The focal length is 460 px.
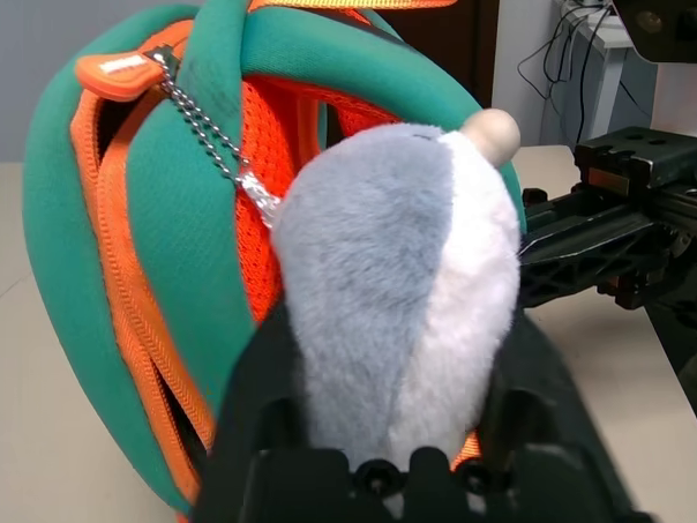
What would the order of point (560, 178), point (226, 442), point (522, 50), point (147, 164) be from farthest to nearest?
point (522, 50), point (560, 178), point (147, 164), point (226, 442)

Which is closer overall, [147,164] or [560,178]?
[147,164]

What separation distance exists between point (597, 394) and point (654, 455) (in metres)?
0.047

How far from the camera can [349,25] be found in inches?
5.02

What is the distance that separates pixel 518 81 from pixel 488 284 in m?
2.311

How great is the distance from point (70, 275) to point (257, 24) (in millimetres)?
89

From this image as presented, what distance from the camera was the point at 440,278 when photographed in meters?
0.083

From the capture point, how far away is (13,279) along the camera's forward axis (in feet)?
1.561

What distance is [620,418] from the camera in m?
0.284

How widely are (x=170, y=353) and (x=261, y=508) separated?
0.077 metres

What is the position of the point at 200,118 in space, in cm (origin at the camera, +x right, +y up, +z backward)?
(-3.7, 3.6, -11.6)

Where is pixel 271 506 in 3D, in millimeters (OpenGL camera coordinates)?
(-10, -33, -61)

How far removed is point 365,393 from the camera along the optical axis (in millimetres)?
83

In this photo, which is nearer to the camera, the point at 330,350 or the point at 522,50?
the point at 330,350

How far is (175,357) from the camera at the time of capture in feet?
0.418

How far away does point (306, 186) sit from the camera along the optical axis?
92mm

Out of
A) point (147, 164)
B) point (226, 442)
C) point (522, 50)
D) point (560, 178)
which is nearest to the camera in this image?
point (226, 442)

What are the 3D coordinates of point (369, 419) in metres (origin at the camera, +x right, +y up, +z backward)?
(0.004, -0.029, -0.083)

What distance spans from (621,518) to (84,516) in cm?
30.5

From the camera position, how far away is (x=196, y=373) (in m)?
0.126

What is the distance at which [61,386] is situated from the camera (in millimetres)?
349

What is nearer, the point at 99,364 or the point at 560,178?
the point at 99,364
